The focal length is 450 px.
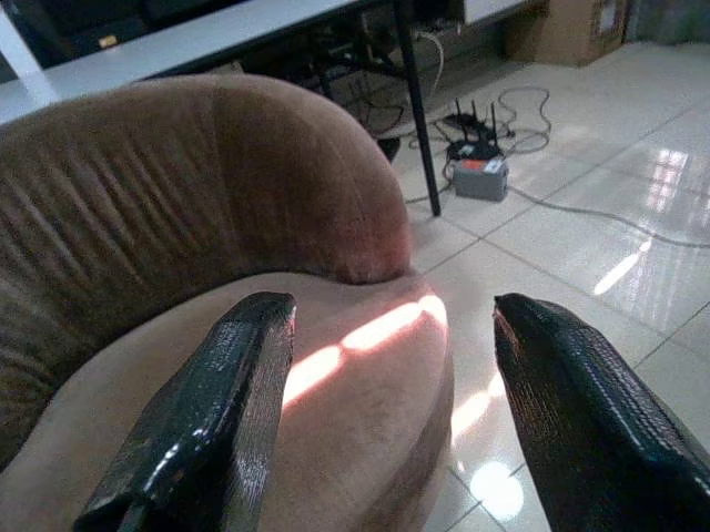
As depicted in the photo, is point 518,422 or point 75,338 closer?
point 518,422

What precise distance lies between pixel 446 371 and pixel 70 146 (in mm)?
691

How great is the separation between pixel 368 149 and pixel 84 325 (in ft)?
1.84

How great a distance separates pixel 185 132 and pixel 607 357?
0.80 metres

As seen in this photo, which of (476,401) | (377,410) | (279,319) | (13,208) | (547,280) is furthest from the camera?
(547,280)

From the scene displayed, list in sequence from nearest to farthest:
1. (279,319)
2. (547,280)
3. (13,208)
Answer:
(279,319) → (13,208) → (547,280)

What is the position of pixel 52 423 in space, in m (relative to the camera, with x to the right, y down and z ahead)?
(-0.455, 0.234, 0.666)

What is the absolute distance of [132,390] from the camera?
65.9 centimetres

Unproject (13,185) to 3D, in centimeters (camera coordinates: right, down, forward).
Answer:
(-53.9, -12.6, 70.0)

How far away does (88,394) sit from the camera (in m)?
0.69

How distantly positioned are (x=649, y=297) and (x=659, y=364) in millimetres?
197

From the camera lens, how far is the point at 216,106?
2.484 ft

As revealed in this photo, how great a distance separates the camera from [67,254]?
2.383 feet

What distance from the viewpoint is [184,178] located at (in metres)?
0.77

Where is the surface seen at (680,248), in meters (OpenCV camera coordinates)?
(0.825, -0.045, 1.158)

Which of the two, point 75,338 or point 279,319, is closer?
point 279,319

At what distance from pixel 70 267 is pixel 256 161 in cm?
34.8

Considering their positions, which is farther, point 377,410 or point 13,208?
point 13,208

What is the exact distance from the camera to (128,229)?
0.76 m

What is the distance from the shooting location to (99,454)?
574 mm

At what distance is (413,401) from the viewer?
1.908 feet

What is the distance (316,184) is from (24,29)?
1160 mm

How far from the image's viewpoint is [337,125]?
69.9 cm
